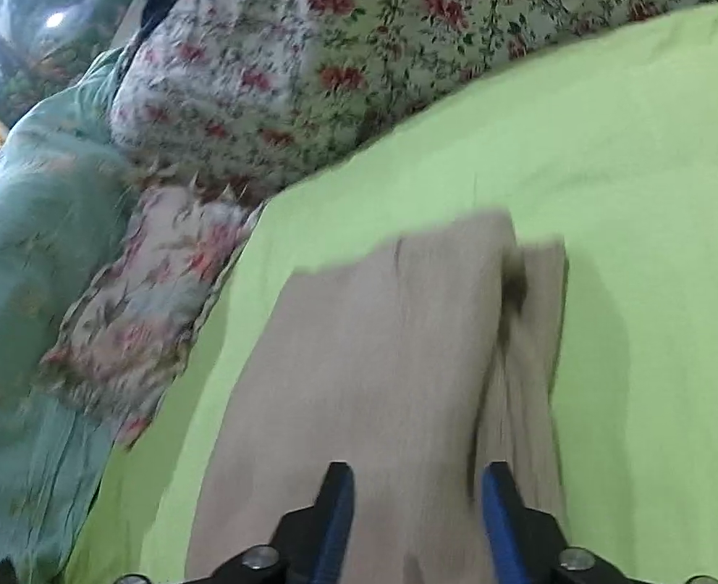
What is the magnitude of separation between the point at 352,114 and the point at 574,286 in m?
0.389

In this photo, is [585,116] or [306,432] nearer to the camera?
[306,432]

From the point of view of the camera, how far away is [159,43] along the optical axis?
1.763 feet

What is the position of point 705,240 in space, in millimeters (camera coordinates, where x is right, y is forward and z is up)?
(176, 181, 35)

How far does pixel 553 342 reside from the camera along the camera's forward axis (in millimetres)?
209

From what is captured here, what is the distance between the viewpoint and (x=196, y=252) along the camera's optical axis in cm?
64.7

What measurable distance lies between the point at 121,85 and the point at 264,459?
789 millimetres

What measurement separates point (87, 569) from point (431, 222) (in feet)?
2.043

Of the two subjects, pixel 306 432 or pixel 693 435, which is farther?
pixel 306 432

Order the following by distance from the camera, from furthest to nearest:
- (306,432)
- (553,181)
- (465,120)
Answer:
(465,120), (553,181), (306,432)

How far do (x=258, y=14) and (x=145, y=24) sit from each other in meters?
0.241

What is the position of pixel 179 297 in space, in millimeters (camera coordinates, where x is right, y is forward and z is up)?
(-268, 631, -1)

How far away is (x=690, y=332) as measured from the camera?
0.533 feet

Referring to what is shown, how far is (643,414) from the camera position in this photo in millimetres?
159

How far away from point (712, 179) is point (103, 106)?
0.918 meters

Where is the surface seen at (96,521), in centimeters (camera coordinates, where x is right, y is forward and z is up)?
(-39.7, 50.8, -30.8)

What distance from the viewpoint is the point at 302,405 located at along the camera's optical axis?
0.233m

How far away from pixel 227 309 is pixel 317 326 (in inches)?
13.45

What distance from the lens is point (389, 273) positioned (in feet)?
0.859

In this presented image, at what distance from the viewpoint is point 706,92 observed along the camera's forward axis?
0.742 feet

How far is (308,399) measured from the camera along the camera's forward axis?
233mm

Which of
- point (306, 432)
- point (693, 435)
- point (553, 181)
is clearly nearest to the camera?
point (693, 435)
